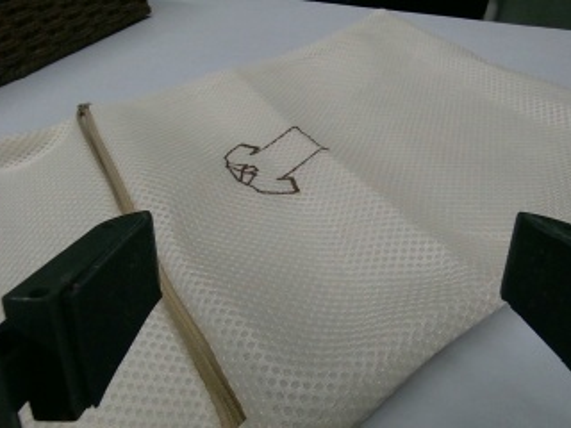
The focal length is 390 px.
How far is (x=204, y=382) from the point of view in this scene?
0.489 ft

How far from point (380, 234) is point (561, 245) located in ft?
0.390

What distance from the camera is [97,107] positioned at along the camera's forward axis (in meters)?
0.300

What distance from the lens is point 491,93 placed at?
28.0cm

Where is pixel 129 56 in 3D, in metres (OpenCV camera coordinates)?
(-0.162, -0.164, 0.404)

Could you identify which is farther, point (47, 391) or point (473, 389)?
point (473, 389)

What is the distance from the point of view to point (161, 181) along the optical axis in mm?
229

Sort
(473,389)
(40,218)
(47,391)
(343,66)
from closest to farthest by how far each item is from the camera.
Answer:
(47,391) → (473,389) → (40,218) → (343,66)

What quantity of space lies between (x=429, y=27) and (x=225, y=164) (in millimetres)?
295

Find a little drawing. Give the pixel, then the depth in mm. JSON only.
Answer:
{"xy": [270, 161], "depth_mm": 247}

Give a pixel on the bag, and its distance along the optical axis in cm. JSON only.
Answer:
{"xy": [382, 232], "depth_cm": 19.9}

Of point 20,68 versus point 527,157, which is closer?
point 527,157

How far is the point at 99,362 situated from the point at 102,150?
0.689ft

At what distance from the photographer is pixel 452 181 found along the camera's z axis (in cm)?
22.6

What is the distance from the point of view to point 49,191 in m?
0.244

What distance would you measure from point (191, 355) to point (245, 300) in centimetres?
3.1

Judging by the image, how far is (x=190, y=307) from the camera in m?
0.166

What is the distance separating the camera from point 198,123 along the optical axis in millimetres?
289

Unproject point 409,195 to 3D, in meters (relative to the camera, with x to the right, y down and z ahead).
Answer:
(0.071, -0.011, 0.219)
